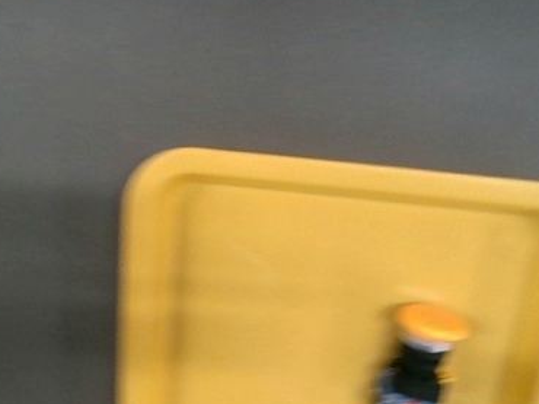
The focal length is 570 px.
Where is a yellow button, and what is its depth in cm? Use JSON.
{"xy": [423, 320], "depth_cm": 33.3}
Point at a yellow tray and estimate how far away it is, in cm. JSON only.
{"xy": [267, 267], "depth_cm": 35.4}
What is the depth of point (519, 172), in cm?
32.3
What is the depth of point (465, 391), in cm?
36.5
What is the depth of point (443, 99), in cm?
31.6
